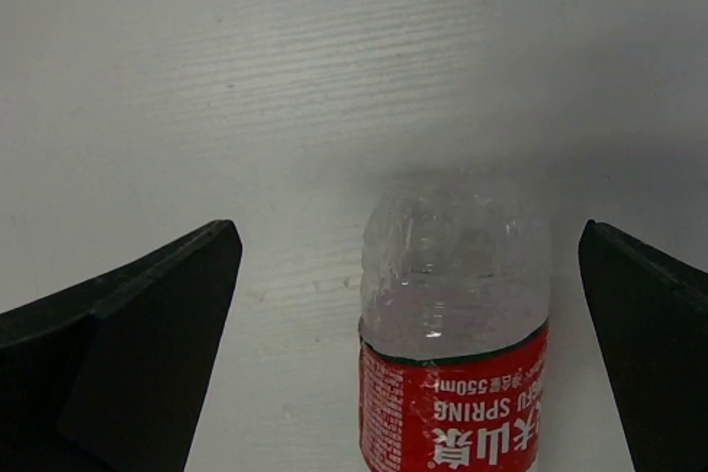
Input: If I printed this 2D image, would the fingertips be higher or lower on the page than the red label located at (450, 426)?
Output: Higher.
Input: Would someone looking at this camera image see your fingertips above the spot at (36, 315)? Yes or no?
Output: Yes.
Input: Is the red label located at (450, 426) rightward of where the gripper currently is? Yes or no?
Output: Yes.
